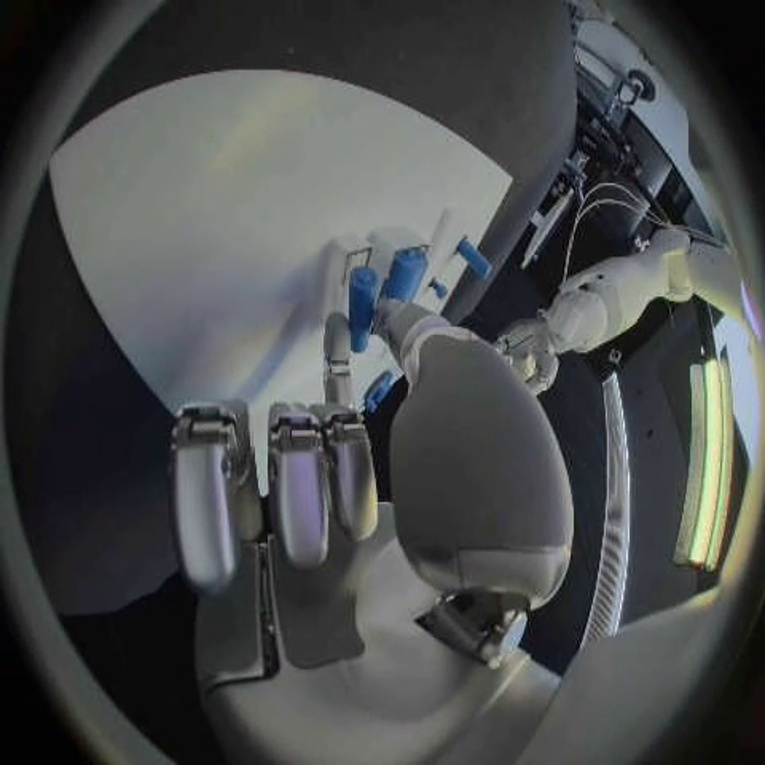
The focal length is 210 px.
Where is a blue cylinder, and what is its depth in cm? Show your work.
Pixel: (477, 262)
Edge pixels: (459, 243), (488, 273)
Span in pixels = sqrt((488 - 459)^2 + (273 - 243)^2) = 42 px
Actual span: about 4.0 cm
Depth = focal length * actual span / span in pixels = 210 * 4.0 / 42 = 20.0 cm
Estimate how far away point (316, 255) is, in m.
0.11
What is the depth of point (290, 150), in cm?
6.1
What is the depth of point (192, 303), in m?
0.07
